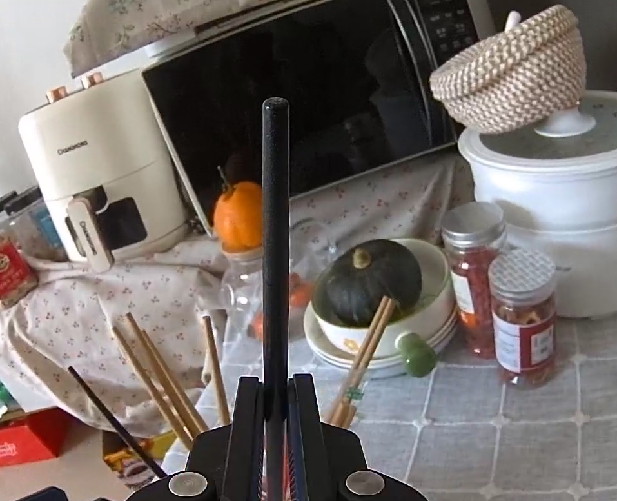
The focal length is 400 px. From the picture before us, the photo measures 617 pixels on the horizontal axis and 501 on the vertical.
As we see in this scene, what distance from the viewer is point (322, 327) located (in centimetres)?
48.3

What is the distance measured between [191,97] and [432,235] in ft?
1.35

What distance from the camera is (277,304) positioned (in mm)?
117

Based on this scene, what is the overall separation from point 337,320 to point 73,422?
92.5 cm

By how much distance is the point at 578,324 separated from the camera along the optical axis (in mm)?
434

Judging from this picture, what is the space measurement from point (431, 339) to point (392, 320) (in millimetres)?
44

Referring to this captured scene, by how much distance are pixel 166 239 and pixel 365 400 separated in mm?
434

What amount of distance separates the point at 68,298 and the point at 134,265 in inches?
5.25

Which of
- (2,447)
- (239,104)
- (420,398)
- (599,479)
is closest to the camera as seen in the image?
(599,479)

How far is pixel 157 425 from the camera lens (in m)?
0.77

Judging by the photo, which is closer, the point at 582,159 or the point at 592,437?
the point at 592,437

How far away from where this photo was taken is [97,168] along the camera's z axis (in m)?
0.66

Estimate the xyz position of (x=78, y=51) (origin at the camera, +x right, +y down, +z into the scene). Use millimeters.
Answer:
(-272, -242, 484)

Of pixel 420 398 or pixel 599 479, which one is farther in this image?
pixel 420 398

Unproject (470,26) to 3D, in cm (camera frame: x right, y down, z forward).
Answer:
(22.9, -31.0, 57.6)

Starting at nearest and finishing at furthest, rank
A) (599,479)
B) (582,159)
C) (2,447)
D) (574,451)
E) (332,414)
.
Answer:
(332,414) < (599,479) < (574,451) < (582,159) < (2,447)

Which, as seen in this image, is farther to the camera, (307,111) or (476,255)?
(307,111)

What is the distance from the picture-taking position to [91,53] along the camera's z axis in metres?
0.49

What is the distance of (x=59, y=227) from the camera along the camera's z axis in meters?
0.72

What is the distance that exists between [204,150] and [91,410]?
1.612 feet

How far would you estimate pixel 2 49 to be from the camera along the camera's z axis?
772 mm

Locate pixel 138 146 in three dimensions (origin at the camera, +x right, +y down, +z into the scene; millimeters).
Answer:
(-261, -164, 687)

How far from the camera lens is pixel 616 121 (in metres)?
0.40
